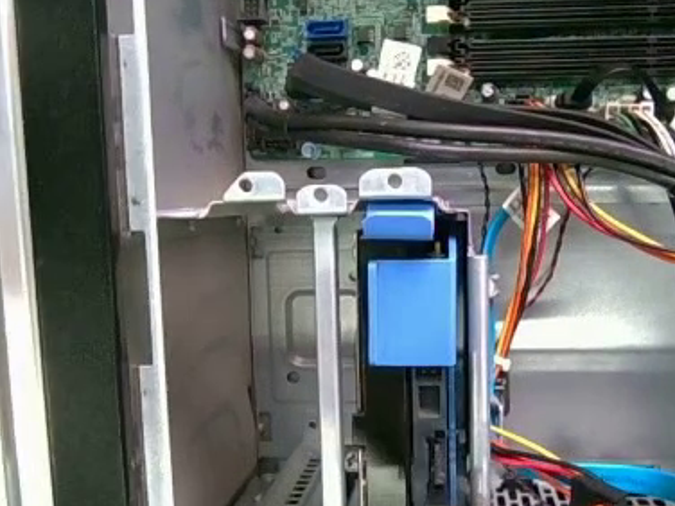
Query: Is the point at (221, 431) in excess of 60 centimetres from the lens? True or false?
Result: false
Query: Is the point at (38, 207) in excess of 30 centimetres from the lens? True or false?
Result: false
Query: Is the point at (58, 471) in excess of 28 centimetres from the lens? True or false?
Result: false
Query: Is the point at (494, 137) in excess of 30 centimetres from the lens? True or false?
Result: false
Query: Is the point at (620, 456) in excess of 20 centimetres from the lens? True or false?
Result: true
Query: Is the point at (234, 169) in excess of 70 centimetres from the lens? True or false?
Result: false
